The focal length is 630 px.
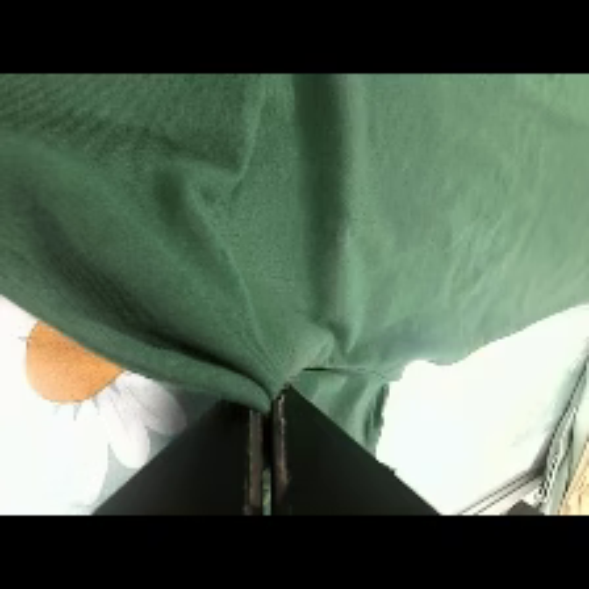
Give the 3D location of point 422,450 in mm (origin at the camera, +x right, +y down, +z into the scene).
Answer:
(101, 100, 433)

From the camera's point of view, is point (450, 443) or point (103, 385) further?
point (450, 443)

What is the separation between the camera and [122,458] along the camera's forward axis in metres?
0.228

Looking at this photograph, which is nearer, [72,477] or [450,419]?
[72,477]

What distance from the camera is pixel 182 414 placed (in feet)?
0.793

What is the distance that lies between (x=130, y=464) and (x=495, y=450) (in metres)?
0.421

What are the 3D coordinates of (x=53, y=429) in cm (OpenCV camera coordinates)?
(-7.0, 4.0, 20.1)

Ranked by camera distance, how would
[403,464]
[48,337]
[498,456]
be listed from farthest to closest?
[498,456] → [403,464] → [48,337]

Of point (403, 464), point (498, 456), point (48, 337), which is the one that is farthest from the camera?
point (498, 456)

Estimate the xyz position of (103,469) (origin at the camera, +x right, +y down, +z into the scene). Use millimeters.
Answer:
(-60, 58, 223)

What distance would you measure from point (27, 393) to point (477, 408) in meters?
0.377

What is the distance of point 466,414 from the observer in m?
0.470

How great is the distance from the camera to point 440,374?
16.02 inches

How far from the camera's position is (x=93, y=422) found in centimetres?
21.1

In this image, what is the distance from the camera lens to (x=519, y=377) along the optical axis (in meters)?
0.529

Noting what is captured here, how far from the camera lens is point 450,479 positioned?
50.2cm

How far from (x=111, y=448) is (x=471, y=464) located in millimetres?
386

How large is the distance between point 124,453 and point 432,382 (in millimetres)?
233

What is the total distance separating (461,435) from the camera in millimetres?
481

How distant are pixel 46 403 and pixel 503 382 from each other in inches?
15.77

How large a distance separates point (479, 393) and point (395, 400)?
0.129 m

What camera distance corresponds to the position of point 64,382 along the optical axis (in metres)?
0.197

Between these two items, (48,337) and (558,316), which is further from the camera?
(558,316)
